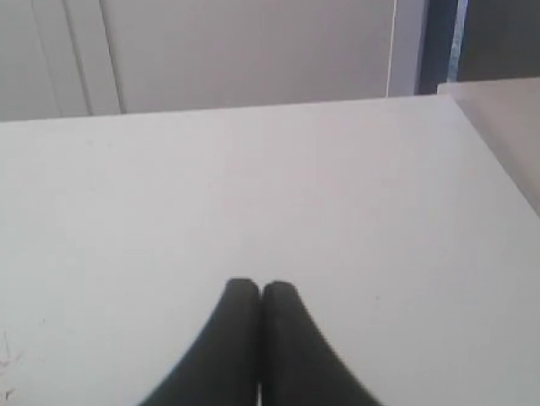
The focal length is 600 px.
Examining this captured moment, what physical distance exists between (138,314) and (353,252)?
0.187 metres

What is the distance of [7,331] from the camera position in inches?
18.86

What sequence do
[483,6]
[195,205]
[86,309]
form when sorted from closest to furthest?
1. [86,309]
2. [195,205]
3. [483,6]

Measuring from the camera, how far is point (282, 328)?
0.090m

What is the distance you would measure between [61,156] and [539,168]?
51.1 cm

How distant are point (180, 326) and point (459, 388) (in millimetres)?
205

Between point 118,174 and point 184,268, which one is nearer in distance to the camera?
point 184,268

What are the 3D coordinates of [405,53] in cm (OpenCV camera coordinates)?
(19.9, -21.9, 87.7)

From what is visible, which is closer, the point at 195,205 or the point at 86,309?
the point at 86,309

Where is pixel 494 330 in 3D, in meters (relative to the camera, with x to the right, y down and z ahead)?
(0.163, 0.092, 0.453)

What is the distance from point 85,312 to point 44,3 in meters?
0.528

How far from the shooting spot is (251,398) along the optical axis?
0.074m

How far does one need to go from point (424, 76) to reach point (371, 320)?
531mm

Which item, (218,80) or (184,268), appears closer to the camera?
(184,268)

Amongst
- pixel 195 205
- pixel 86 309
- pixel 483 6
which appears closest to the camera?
pixel 86 309

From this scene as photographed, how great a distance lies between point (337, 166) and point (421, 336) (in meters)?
0.227

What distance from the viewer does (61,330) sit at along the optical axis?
478 millimetres

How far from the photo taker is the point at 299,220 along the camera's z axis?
0.566m

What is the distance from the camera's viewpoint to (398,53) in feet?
2.878

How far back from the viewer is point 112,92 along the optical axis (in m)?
0.921

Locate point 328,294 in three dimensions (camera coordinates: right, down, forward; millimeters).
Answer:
(47, 73, 490)

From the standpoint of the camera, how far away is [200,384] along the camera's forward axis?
3.04 inches

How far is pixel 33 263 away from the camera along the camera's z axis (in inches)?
21.30
